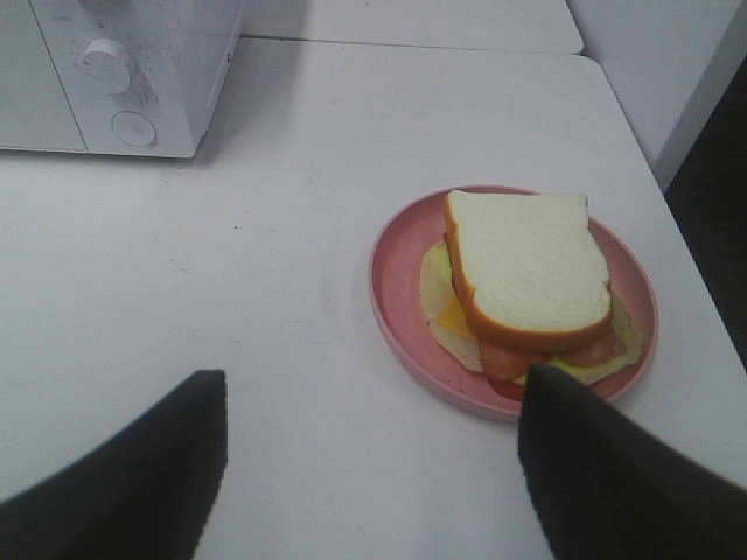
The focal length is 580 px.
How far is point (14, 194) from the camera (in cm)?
49.3
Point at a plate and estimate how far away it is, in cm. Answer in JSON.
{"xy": [416, 228], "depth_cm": 47.2}
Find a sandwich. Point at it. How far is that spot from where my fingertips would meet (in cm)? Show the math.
Where the fingertips would meet: at (374, 410), depth ≈ 12.0 cm
Sandwich: at (517, 294), depth ≈ 38.4 cm
Ahead = object depth − fingertip depth = 38.4 − 12.0 = 26.4 cm
Right of the fingertips ≈ 9.4 cm
Down from the fingertips ≈ -0.7 cm
Total distance = √(ahead² + right² + down²) = √(26.4² + 9.4² + (-0.7)²) = 28.0 cm
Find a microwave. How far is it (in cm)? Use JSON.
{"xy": [105, 76], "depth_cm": 42.9}
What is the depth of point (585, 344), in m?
0.376
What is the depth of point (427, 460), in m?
0.366
